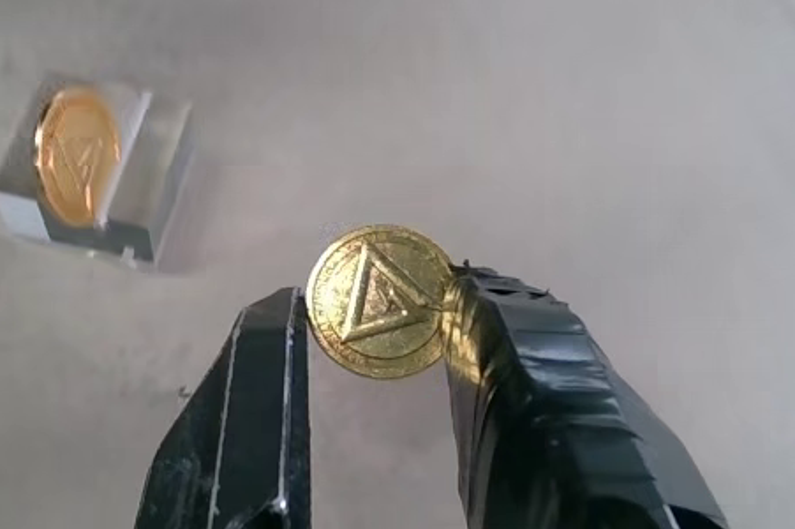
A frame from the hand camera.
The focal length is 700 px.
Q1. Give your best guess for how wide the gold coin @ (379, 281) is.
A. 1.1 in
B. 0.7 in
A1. B.

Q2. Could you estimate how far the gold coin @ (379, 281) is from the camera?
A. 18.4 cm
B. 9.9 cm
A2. B.

